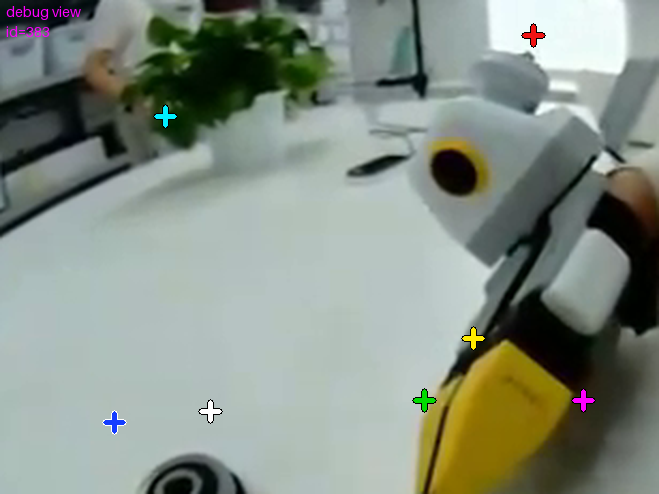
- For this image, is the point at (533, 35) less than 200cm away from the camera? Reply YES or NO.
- NO
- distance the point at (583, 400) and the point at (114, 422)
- around 24.0cm
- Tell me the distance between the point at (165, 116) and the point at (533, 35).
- around 505.0cm
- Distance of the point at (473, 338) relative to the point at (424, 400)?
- around 4.4cm
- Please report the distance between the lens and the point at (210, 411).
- around 21.3cm
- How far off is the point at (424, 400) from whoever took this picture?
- around 19.5cm
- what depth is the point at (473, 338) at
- around 17.0cm
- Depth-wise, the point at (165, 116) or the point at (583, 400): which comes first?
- the point at (583, 400)
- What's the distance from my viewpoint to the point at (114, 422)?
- around 21.6cm
